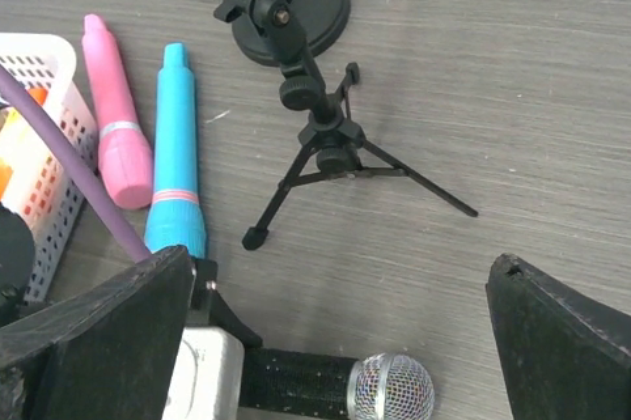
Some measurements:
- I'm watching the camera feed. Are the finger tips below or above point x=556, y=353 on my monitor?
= above
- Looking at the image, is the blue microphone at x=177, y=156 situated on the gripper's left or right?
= left
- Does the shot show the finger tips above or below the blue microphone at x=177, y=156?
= below
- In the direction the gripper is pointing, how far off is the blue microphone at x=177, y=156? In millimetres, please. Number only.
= 233
